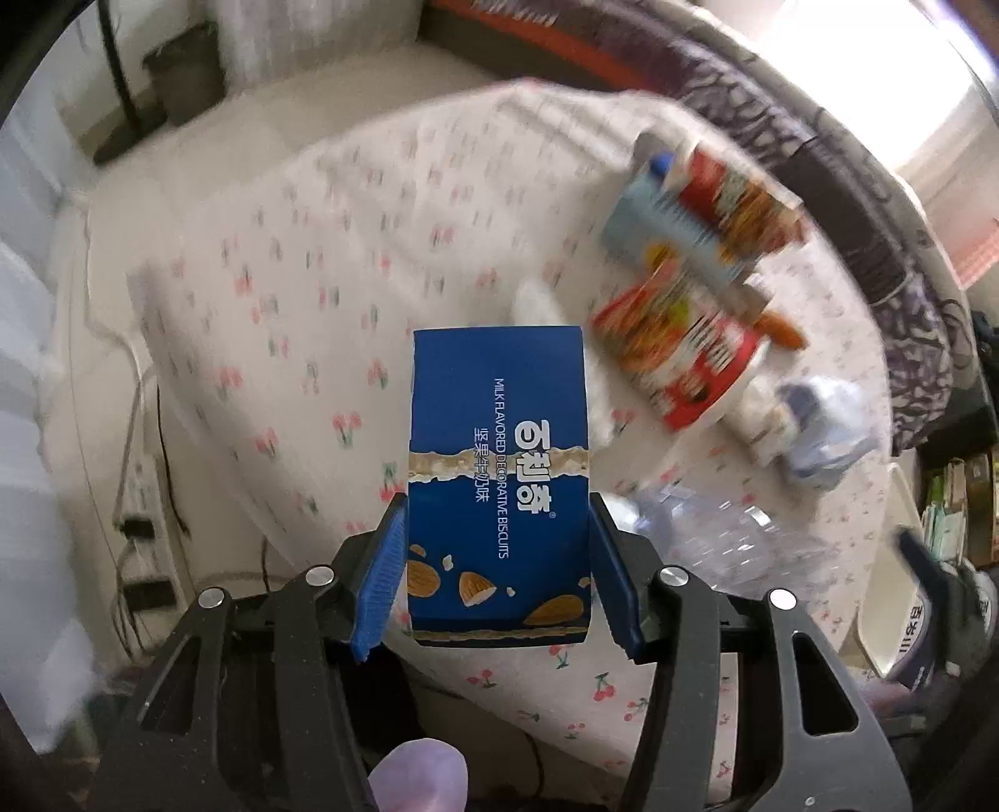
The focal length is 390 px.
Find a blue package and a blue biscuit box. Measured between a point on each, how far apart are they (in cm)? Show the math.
Blue package: pixel (499, 573), depth ≈ 10.2 cm
Blue biscuit box: pixel (498, 475), depth ≈ 10.8 cm
Difference in the image plane ≈ 2.8 cm
Depth difference = 10.8 - 10.2 = 0.6 cm
Distance = √(difference in the image plane² + depth difference²) = √(2.8² + 0.6²) = 2.9 cm
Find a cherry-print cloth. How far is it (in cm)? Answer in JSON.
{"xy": [300, 313], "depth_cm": 19.0}
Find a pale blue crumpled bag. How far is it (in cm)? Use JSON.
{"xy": [825, 431], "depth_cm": 18.3}
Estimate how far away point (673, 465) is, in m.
0.21
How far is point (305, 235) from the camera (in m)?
0.20
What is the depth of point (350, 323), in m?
0.20
